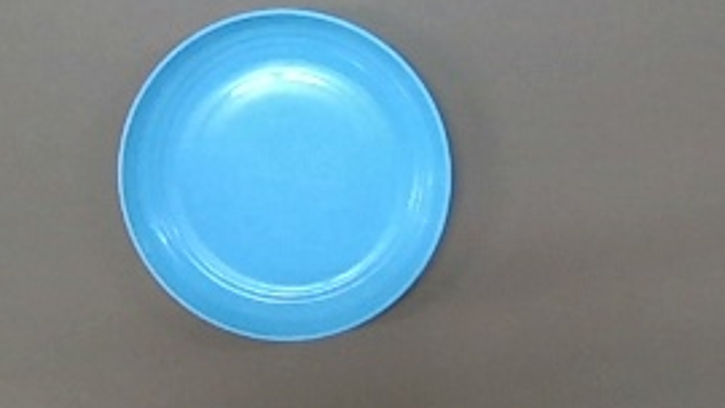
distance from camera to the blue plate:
24.8 inches
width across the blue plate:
7.7 inches
